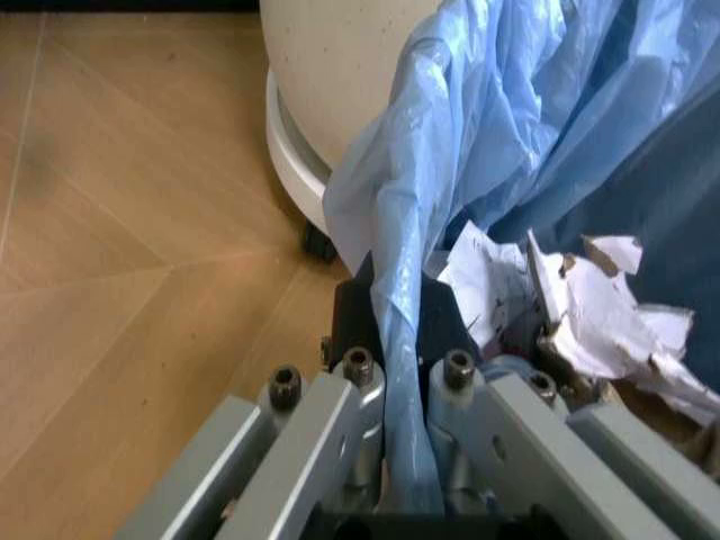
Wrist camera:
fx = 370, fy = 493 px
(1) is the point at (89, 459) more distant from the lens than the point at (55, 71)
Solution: no
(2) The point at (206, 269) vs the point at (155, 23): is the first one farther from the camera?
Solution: no
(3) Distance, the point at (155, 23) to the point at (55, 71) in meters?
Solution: 0.172
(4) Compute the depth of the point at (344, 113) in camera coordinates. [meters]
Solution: 0.344
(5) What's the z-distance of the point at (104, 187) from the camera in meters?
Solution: 0.506
